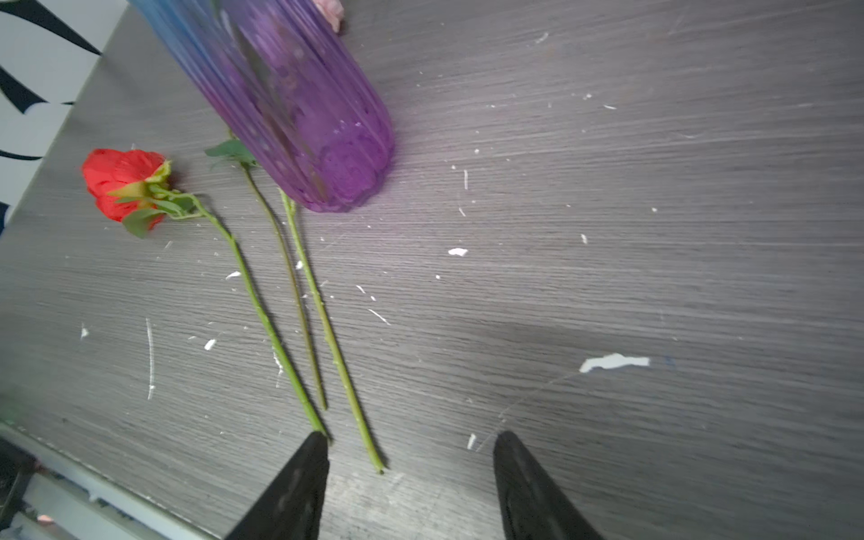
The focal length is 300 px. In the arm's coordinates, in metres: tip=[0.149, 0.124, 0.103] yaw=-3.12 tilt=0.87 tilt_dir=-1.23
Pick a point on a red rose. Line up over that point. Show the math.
Red rose: pixel (124, 182)
Spot straight below the gripper: (469, 416)
Error right in the picture ≈ -0.340 m
Error up in the picture ≈ 0.210 m
Picture right, in the arm's axes = (cos(yaw), sin(yaw)) = (cos(-3.12), sin(-3.12)) = (-1.000, -0.022)
Picture up, in the arm's axes = (-sin(yaw), cos(yaw)) = (0.022, -1.000)
Move = error right · picture right + error up · picture up = -0.340 · (-1.000, -0.022) + 0.210 · (0.022, -1.000) = (0.345, -0.203) m
Target = tip + move = (0.149, 0.124) + (0.345, -0.203) = (0.494, -0.079) m
Distance to move = √(0.345² + (-0.203)²) = 0.400 m
Lined up before moving (within 0.02 m)? 0.400 ≥ 0.02, so no
